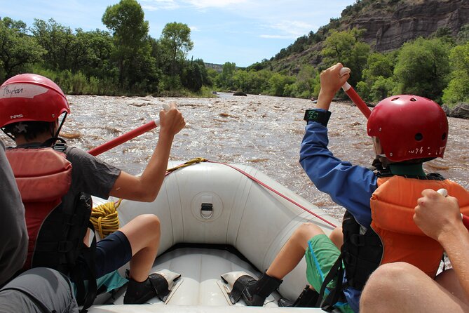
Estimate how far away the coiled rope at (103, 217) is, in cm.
193.2
